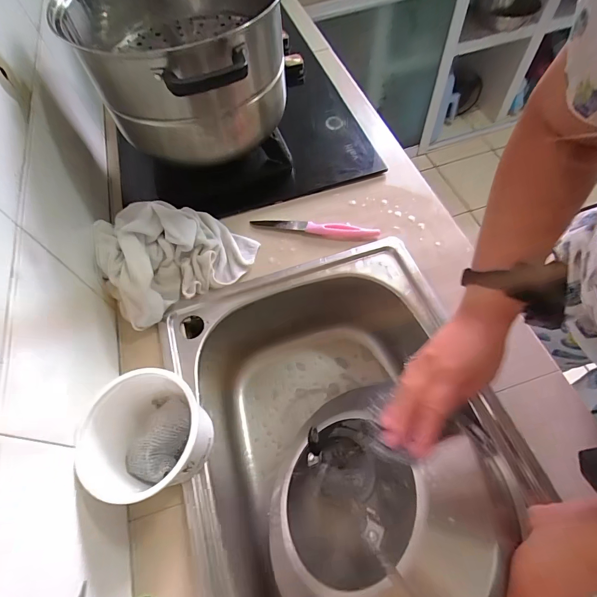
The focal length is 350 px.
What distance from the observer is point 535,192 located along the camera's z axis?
0.367 m

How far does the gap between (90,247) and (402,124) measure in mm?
1609

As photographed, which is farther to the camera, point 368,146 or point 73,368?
point 368,146

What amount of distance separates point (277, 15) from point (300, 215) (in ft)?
0.838

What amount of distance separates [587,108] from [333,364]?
1.490 ft

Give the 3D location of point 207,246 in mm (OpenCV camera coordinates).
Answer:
(-132, -75, 505)

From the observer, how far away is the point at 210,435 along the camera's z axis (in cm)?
37.9

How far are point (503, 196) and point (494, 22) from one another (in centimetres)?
167.5

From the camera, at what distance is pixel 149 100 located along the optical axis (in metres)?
0.426

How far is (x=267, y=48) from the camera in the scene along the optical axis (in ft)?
1.476

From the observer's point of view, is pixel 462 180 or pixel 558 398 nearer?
pixel 558 398

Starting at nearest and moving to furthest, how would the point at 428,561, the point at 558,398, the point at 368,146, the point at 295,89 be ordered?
1. the point at 428,561
2. the point at 558,398
3. the point at 368,146
4. the point at 295,89

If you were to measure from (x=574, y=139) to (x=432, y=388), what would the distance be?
277mm

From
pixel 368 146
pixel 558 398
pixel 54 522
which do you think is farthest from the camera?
pixel 368 146

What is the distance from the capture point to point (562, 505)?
1.000 feet

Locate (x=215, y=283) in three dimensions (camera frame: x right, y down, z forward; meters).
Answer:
(-0.117, -0.021, 0.493)

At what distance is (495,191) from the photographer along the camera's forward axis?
38.6 centimetres

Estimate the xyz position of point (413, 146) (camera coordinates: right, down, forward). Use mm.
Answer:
(585, -776, 1787)

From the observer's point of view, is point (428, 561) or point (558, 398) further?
point (558, 398)

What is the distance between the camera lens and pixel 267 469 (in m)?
0.523

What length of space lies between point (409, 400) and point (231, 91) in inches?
16.64

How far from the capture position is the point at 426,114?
1678 mm

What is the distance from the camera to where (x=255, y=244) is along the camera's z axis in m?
0.532
